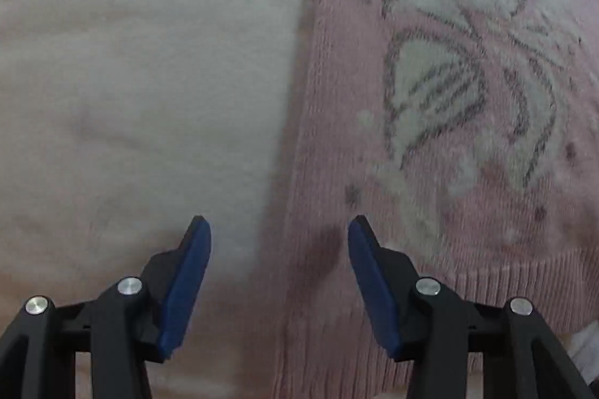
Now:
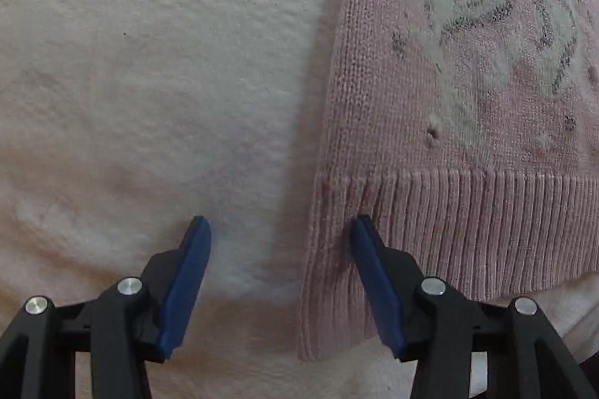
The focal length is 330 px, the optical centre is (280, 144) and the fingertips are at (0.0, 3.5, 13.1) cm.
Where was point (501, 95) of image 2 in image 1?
[466, 202]
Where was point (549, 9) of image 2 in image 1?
[527, 91]
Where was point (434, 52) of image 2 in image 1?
[393, 182]
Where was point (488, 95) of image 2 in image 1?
[452, 206]
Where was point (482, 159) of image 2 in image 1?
[442, 267]
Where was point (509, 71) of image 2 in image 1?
[476, 174]
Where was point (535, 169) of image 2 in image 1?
[499, 264]
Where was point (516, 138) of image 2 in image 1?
[480, 238]
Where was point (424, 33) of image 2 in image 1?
[382, 168]
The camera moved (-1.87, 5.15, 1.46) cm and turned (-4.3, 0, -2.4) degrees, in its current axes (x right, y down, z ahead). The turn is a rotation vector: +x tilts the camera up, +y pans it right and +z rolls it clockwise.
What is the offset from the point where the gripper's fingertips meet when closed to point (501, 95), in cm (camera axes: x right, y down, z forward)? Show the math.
Match in image 1: (466, 202)
Lens distortion: too large to triangulate
Depth ≈ 14.3 cm
Right of the camera ≈ 11.6 cm
Down from the camera ≈ -2.5 cm
Offset = (right, down, depth) − fingertips = (11.6, -2.5, 14.3) − (0.0, 3.5, 13.1) = (11.6, -6.0, 1.2) cm
Between the fingers? no
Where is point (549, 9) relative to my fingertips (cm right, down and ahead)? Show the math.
Match in image 1: (527, 91)
Lens distortion: too large to triangulate
Depth ≈ 15.4 cm
Right of the camera ≈ 18.3 cm
Down from the camera ≈ -9.2 cm
Offset = (right, down, depth) − fingertips = (18.3, -9.2, 15.4) − (0.0, 3.5, 13.1) = (18.3, -12.7, 2.3) cm
Between the fingers? no
